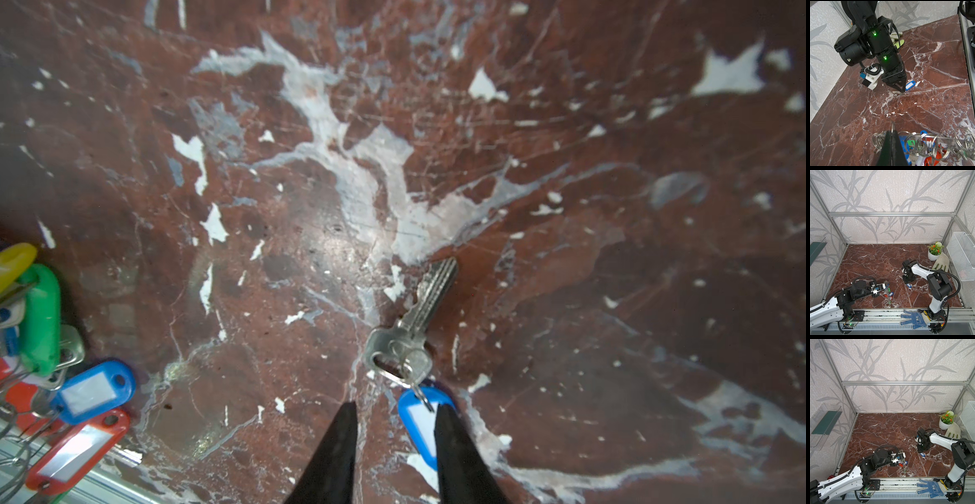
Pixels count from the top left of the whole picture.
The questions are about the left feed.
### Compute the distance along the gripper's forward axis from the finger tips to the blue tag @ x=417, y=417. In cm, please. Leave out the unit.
1.2

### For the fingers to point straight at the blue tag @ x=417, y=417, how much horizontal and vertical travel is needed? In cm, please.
1.1 right, 1.7 down

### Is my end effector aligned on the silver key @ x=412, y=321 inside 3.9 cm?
yep

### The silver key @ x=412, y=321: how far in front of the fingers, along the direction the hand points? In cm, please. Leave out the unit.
1.6

